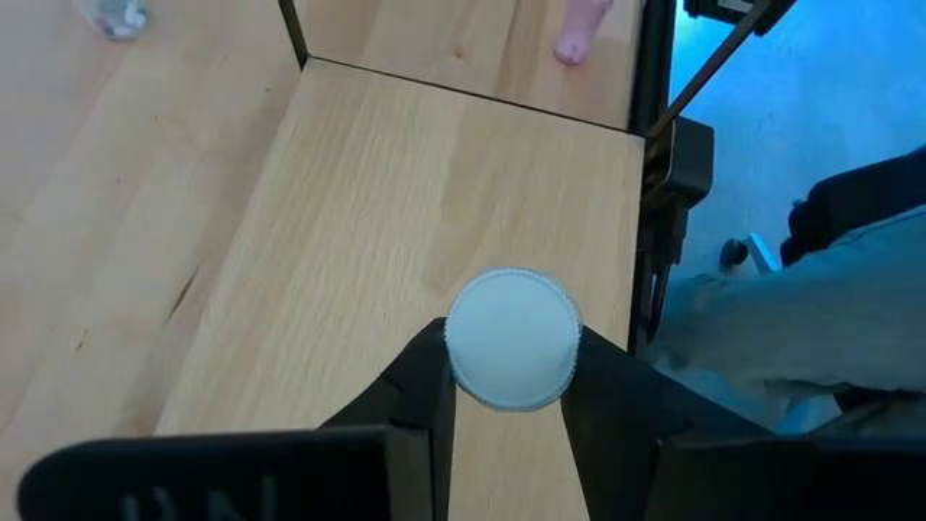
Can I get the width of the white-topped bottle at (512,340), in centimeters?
Around 3 cm, I'd say.
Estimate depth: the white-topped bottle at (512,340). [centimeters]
9 cm.
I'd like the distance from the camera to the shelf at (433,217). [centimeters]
24 cm from the camera.
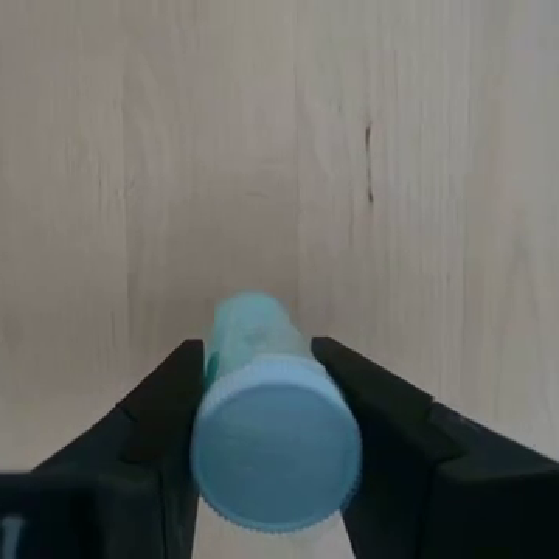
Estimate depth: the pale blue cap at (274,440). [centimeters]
7 cm.
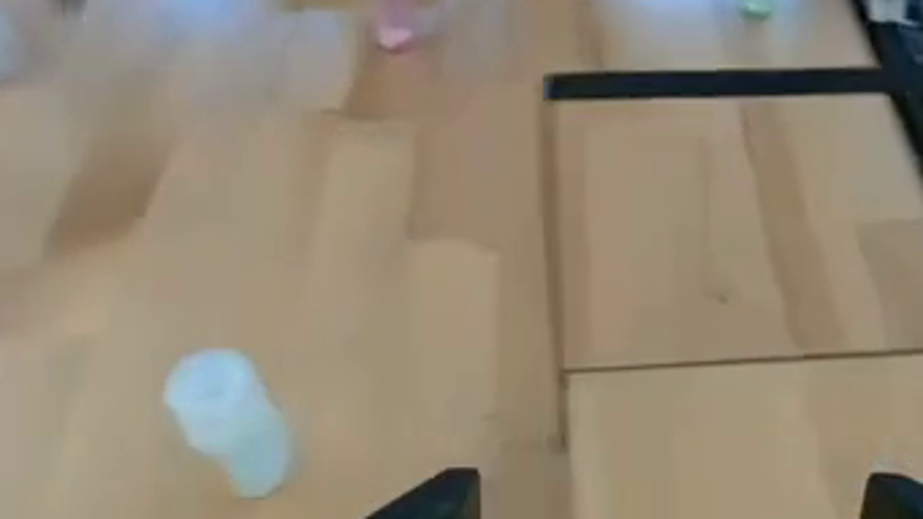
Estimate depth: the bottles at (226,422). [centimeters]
33 cm.
